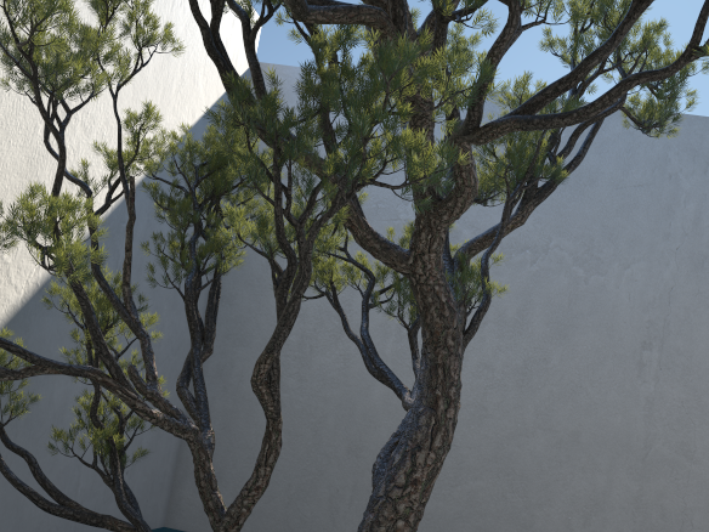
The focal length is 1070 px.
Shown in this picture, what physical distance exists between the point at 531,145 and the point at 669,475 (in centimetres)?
286

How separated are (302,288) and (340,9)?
0.66 meters

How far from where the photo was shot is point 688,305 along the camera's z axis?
5.71 meters

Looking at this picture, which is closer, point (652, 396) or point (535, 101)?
point (535, 101)

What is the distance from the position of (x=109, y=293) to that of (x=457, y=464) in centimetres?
309

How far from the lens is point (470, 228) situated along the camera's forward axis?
600 centimetres

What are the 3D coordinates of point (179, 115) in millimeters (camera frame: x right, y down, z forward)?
(-873, -743, 5396)

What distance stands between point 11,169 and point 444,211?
1.82m

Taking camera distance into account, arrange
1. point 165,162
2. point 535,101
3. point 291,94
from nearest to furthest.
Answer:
point 535,101
point 165,162
point 291,94

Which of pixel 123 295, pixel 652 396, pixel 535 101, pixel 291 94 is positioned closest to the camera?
pixel 535 101

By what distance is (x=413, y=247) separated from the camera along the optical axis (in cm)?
305

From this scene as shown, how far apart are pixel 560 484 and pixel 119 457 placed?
295 centimetres

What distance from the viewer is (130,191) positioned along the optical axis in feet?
10.4

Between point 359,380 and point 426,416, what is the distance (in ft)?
9.94

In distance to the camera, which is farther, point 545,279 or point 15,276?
point 545,279

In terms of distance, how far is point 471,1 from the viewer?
2425 mm

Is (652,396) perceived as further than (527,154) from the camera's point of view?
Yes

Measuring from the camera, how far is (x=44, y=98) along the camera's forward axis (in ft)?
13.4

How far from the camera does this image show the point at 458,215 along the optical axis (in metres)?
2.92

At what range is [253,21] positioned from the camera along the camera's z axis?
3.15 metres

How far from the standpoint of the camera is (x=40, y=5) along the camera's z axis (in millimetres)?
2670

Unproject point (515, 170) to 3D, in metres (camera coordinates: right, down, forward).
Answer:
(0.48, -0.29, 3.26)

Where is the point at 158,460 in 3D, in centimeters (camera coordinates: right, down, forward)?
(-107, 106, 581)
